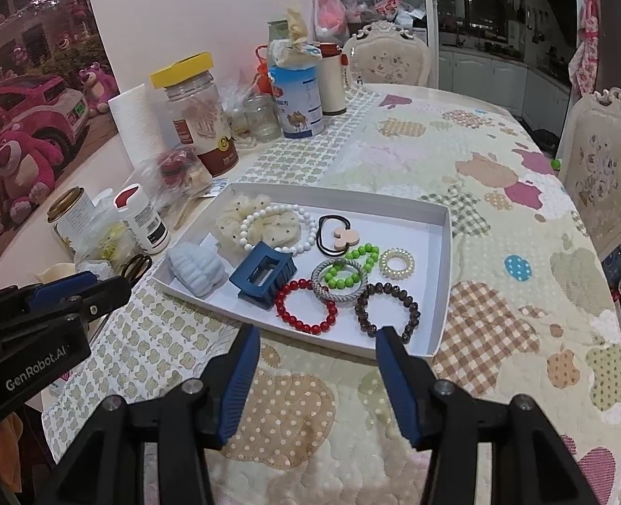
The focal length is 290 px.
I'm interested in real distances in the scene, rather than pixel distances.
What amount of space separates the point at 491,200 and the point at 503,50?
3479 millimetres

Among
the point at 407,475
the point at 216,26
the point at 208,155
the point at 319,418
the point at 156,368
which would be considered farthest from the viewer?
the point at 216,26

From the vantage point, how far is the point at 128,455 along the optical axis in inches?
2.00

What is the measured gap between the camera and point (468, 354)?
0.230 metres

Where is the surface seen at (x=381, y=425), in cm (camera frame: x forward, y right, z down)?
(20.3, 6.0, 14.6)

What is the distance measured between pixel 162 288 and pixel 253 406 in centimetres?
19.6

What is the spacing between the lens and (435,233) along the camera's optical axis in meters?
0.343

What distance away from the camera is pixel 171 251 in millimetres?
333

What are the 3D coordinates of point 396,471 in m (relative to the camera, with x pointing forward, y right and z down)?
(0.172, 0.069, 0.177)

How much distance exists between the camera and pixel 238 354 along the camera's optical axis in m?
0.098

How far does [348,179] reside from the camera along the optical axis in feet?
1.493

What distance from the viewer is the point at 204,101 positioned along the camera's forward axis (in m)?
0.450

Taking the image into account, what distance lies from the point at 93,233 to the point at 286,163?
0.371 metres

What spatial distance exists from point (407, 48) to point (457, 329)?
1.508m

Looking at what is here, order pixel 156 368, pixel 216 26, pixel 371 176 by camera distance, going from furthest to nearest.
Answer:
pixel 216 26 → pixel 371 176 → pixel 156 368

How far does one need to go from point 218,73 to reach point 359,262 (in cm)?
67.5

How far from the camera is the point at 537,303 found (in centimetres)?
24.5

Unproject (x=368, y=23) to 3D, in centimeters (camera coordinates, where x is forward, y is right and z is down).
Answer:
(117.7, 31.5, -128.2)

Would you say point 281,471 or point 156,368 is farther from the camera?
point 156,368

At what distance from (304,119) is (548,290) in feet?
1.811

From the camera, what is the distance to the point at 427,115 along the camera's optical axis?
2.051ft

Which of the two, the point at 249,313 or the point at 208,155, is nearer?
the point at 249,313

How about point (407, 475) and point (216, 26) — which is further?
point (216, 26)
